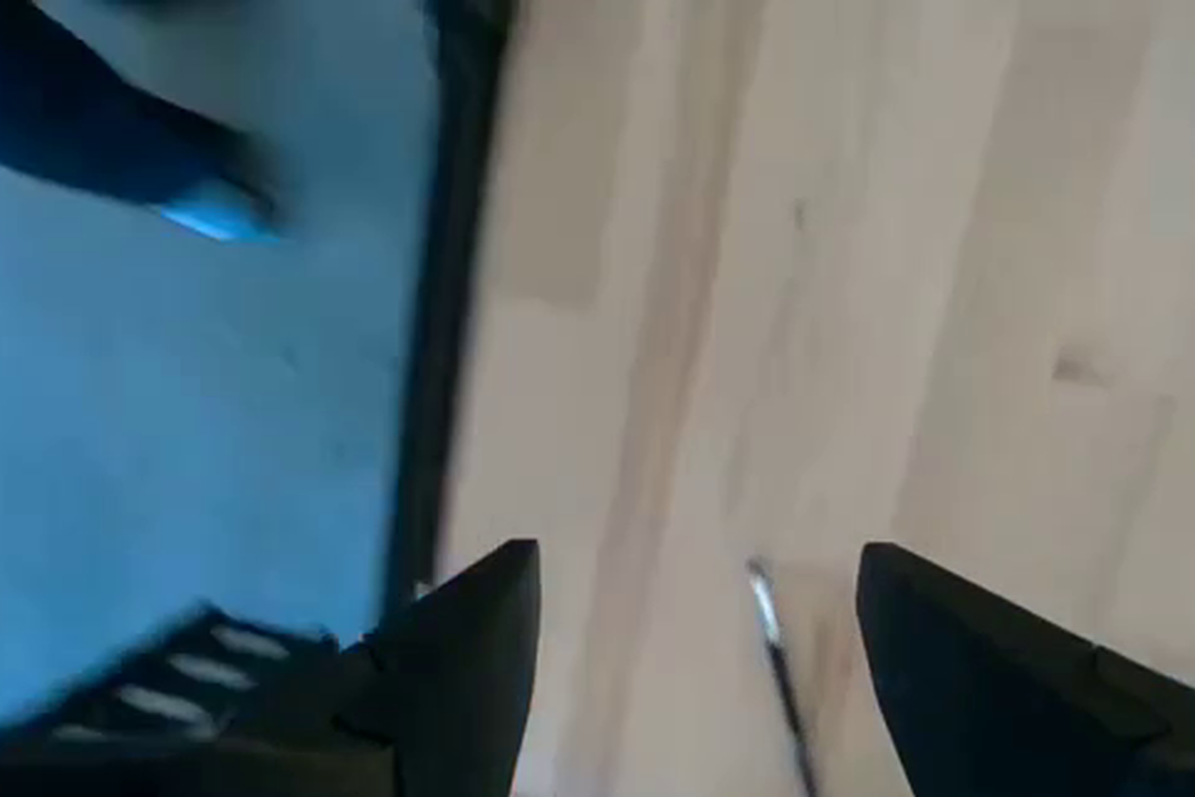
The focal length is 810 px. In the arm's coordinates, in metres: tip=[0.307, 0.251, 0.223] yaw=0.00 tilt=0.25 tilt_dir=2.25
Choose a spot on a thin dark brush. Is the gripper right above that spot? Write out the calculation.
Thin dark brush: at (788, 709)
Where the gripper would land: (746, 394)
Gap right in the image ≈ 0.023 m
Gap up in the image ≈ -0.141 m
Image right, in the arm's axes = (cos(yaw), sin(yaw)) = (cos(0.00), sin(0.00)) = (1.000, 0.000)
Image up, in the arm's axes = (-sin(yaw), cos(yaw)) = (0.000, 1.000)
Move = gap right × image right + gap up × image up = 0.023 × (1.000, 0.000) + (-0.141) × (0.000, 1.000) = (0.023, -0.141) m
Goal = tip + move = (0.307, 0.251) + (0.023, -0.141) = (0.330, 0.110) m
Distance to move = √(0.023² + (-0.141)²) = 0.143 m
Lined up (within 0.02 m)? 0.143 ≥ 0.02, so no
